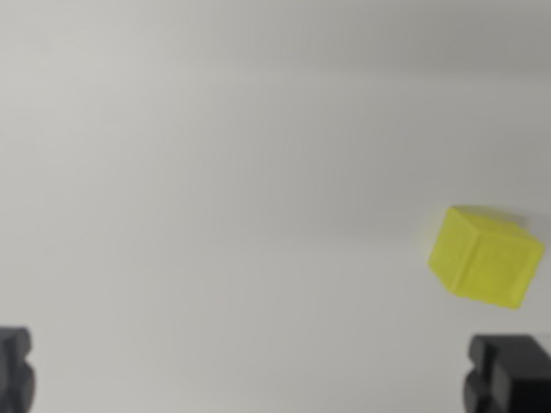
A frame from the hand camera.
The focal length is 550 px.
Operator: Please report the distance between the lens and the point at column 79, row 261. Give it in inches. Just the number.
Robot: 17.8
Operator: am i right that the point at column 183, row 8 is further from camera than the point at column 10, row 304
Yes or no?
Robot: No
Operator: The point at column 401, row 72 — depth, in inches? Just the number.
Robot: 16.5
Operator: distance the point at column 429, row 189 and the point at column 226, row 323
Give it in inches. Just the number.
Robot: 8.0
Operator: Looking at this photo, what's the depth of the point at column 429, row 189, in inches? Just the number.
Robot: 17.8
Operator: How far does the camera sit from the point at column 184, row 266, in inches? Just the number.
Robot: 18.0
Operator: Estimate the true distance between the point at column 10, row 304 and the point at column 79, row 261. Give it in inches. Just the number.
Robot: 2.8
